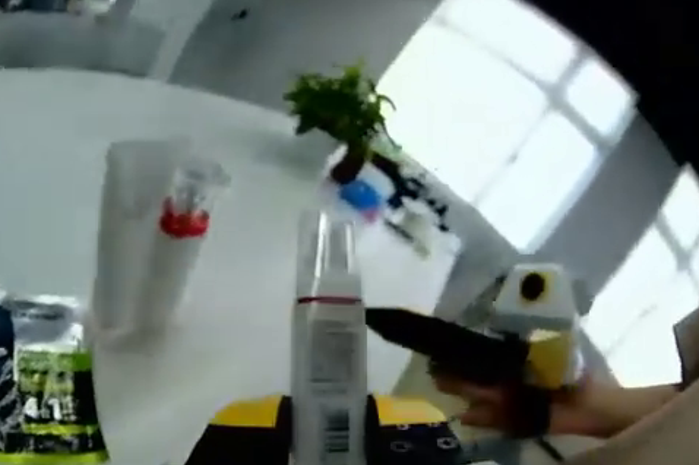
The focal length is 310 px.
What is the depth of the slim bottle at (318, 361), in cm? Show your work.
Physical span ≈ 2.7 cm
Edge pixels: (291, 361), (366, 361)
Span in the image = 366 − 291 = 75 px
Depth = focal length × physical span ÷ span in the image = 310 × 2.7 ÷ 75 = 11.2 cm
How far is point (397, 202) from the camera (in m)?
1.11
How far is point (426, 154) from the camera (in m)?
2.03
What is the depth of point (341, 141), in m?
0.91
